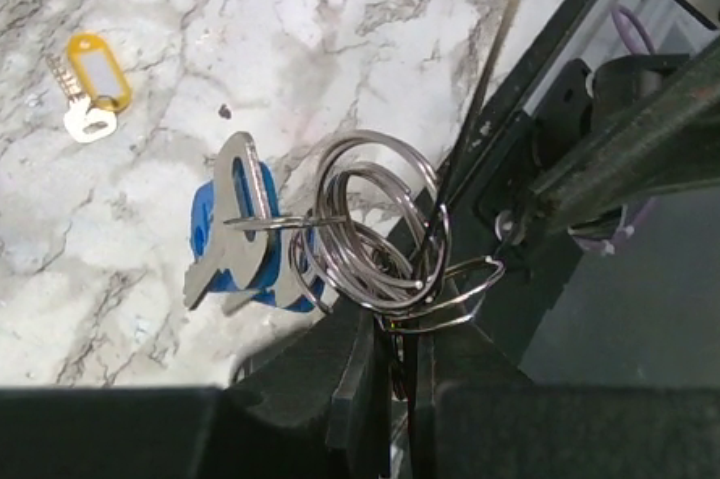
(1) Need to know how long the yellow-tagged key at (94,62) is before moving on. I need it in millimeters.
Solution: 51 mm.
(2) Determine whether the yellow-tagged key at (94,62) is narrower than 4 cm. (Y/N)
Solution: Y.
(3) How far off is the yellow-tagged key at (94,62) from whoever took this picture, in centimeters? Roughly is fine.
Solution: 37 cm.
